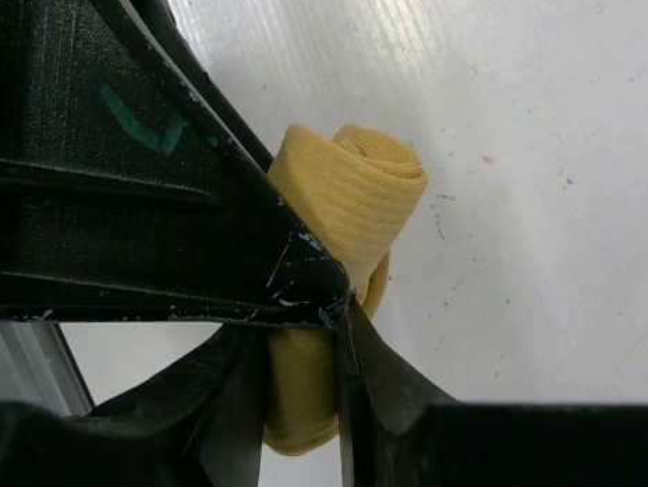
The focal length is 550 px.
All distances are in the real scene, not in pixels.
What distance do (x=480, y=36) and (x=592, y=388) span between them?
0.621ft

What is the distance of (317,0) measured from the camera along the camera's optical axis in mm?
267

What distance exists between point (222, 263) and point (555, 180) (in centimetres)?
21.3

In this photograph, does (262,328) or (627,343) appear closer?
(262,328)

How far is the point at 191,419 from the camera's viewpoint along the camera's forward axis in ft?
0.23

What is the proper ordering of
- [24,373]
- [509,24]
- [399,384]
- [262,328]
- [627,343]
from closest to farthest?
[399,384] < [262,328] < [509,24] < [627,343] < [24,373]

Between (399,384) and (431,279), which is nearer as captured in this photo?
(399,384)

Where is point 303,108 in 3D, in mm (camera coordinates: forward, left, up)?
(276, 11, 68)

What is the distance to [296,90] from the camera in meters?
0.28

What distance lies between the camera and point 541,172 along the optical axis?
27.1cm

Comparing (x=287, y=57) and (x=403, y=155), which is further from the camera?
(x=287, y=57)

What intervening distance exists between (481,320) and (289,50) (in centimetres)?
16.9

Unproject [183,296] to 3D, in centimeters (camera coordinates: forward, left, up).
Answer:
(11.1, 2.9, -1.1)

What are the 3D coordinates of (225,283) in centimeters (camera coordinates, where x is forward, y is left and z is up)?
(11.2, 2.0, -0.8)

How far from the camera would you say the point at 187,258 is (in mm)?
110

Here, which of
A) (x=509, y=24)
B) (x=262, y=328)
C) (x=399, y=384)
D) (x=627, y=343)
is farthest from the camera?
(x=627, y=343)

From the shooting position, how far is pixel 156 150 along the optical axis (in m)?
0.10

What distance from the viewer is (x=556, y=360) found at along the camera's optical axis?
0.29 meters

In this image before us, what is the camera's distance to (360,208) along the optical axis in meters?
0.12

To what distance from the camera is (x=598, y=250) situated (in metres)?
0.28

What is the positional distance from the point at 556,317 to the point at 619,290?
0.110 ft

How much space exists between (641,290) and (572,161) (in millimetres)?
76

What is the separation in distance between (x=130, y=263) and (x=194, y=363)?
0.03 metres
